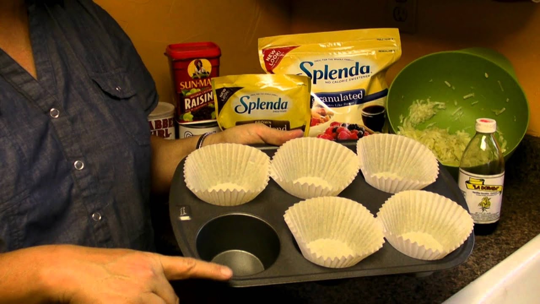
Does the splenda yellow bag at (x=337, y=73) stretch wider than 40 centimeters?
No.
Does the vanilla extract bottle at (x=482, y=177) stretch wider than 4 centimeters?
Yes.
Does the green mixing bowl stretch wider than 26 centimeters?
No.
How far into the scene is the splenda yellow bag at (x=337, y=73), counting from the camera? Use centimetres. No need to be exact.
110 centimeters.
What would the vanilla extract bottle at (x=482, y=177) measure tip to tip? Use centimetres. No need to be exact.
15 centimeters.
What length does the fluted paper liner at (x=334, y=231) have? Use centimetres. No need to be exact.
12 centimeters.
